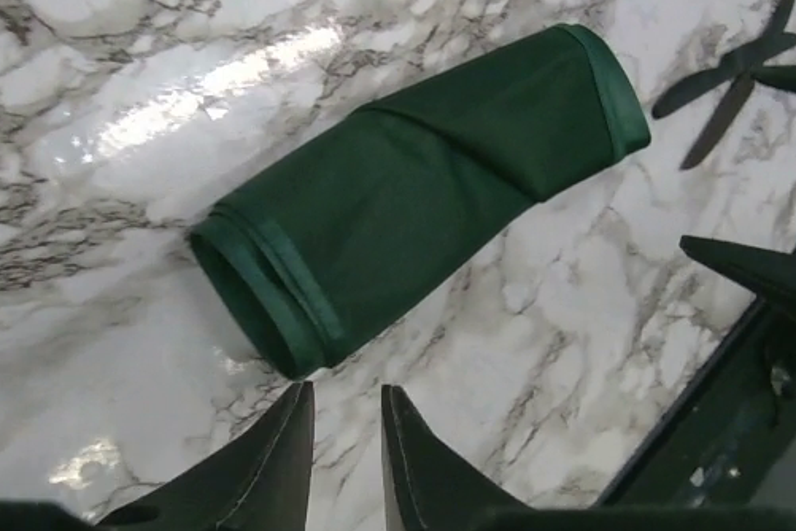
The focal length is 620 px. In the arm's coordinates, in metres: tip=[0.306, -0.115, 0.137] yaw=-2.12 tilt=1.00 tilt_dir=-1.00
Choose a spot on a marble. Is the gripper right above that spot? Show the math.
Marble: pixel (70, 88)
Going straight down, the gripper lands at: (190, 362)
Error right in the image ≈ -0.044 m
Error up in the image ≈ 0.099 m
Image right, in the arm's axes = (cos(yaw), sin(yaw)) = (cos(-2.12), sin(-2.12)) = (-0.522, -0.853)
Image up, in the arm's axes = (-sin(yaw), cos(yaw)) = (0.853, -0.522)
Move = error right × image right + error up × image up = -0.044 × (-0.522, -0.853) + 0.099 × (0.853, -0.522) = (0.107, -0.014) m
New position = tip + move = (0.306, -0.115) + (0.107, -0.014) = (0.413, -0.129) m
Length of the move = √(0.107² + (-0.014)²) = 0.108 m
Lined up (within 0.02 m)? 0.108 ≥ 0.02, so no
